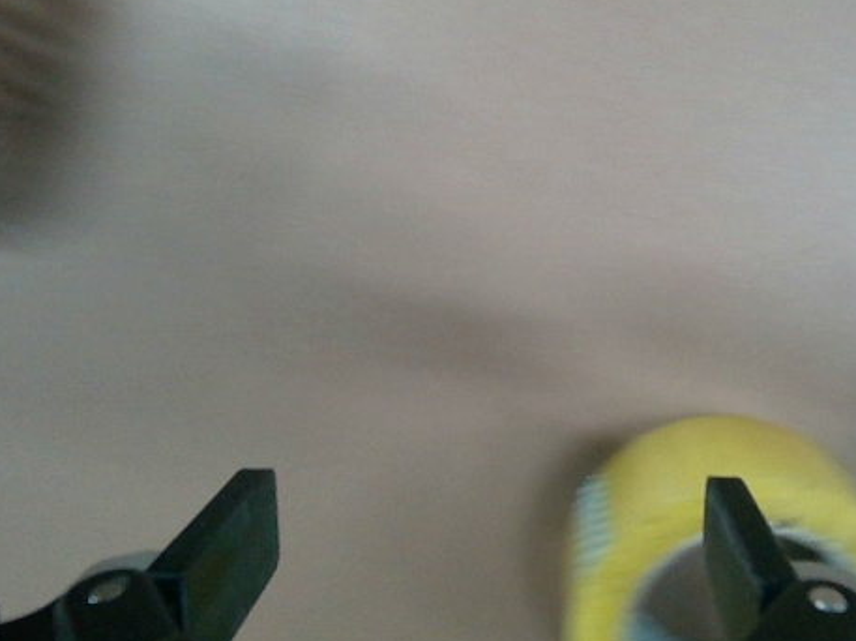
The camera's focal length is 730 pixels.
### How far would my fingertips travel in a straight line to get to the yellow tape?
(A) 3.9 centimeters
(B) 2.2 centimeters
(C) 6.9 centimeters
(C)

